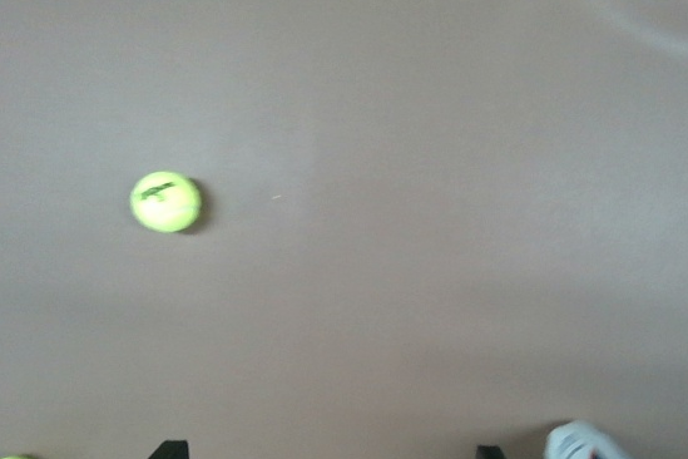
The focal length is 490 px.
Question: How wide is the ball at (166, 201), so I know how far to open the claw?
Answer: 7.5 centimeters

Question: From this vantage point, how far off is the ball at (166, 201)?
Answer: 53.0 centimeters

